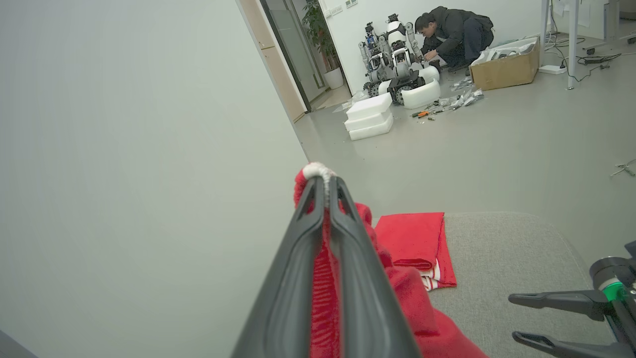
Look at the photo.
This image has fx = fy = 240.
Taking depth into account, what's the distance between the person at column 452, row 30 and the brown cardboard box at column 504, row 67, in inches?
Best guess: 30.5in.
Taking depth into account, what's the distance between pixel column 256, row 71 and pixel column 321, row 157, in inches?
Best guess: 55.7in.
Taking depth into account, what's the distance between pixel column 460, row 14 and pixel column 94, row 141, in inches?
Best guess: 126.6in.
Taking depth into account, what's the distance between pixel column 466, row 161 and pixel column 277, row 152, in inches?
Best guess: 46.5in.
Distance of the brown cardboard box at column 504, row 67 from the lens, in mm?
Looks like 2087mm.
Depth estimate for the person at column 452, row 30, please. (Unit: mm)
Its depth is about 2543mm.
